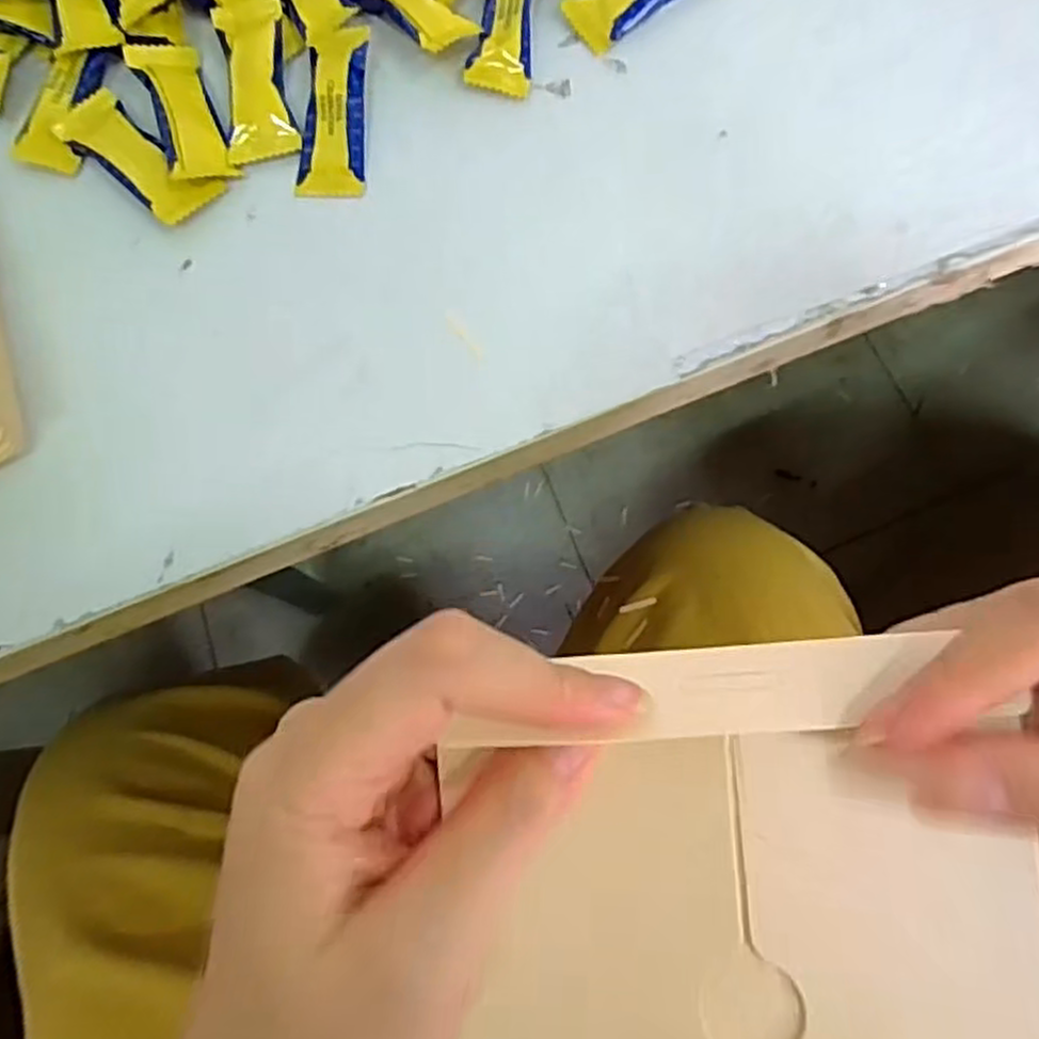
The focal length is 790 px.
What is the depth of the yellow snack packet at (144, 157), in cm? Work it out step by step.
Edge pixels: (71, 109), (203, 208)
Actual span ~ 6.1 cm
Span in the image = sqrt((203 - 71)**2 + (208 - 109)**2) = 165 px
Depth = focal length * actual span / span in the image = 790 * 6.1 / 165 = 29.2 cm
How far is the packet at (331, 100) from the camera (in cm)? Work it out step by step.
Edge pixels: (338, 28), (335, 197)
Actual span ~ 6.3 cm
Span in the image = sqrt((338 - 335)**2 + (197 - 28)**2) = 169 px
Depth = focal length * actual span / span in the image = 790 * 6.3 / 169 = 29.4 cm
